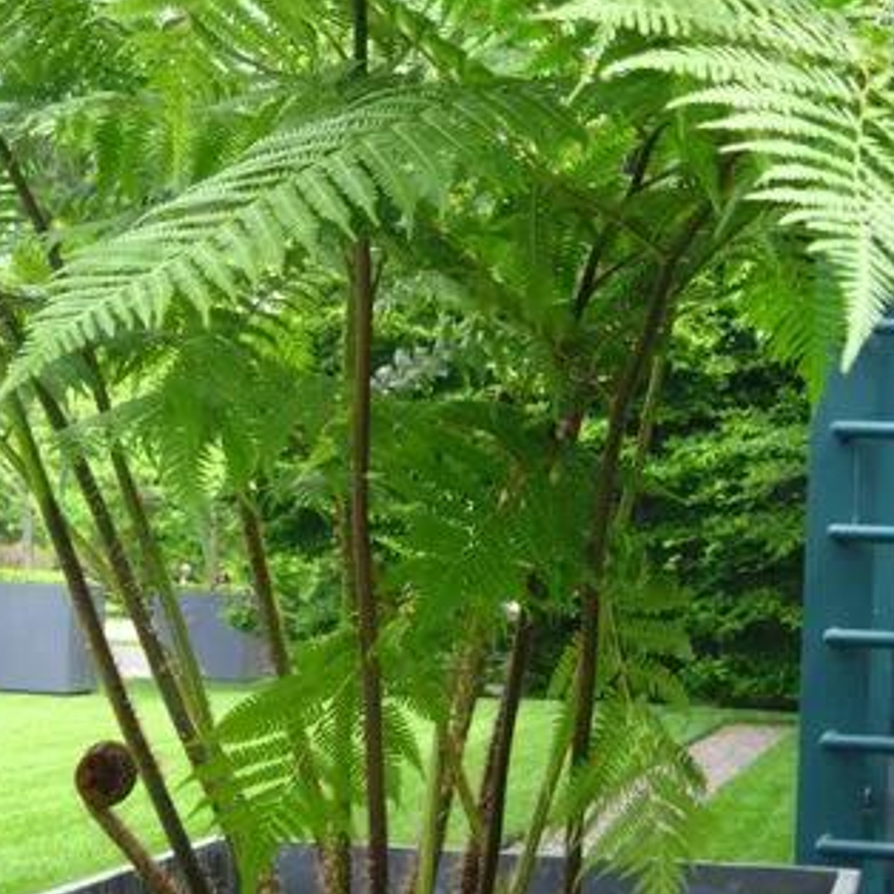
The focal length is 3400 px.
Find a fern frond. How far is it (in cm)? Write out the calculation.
Pixel: (277, 206)
Opposite edges: (15, 371), (528, 92)
Apparent span = √((528 - 15)² + (371 - 92)²) = 584 px
Physical span ≈ 63.9 cm
Depth = focal length · physical span / apparent span = 3400 · 63.9 / 584 = 372.0 cm
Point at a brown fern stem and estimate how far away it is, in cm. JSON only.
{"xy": [365, 414], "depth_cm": 392.8}
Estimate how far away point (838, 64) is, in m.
3.704
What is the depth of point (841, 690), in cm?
502.5
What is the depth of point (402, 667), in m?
4.025
